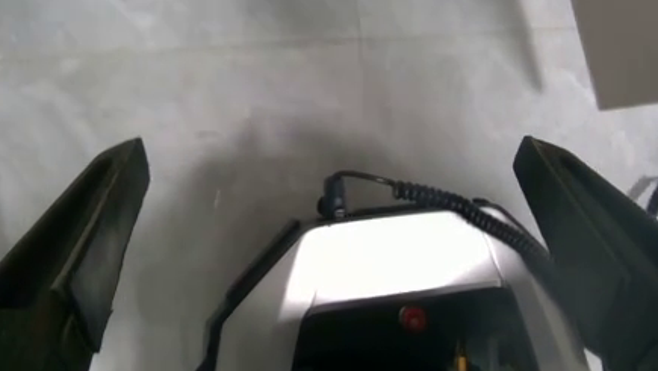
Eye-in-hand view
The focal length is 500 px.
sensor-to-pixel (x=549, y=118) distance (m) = 0.892
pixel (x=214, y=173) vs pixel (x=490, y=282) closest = pixel (x=490, y=282)
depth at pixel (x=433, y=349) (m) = 0.582
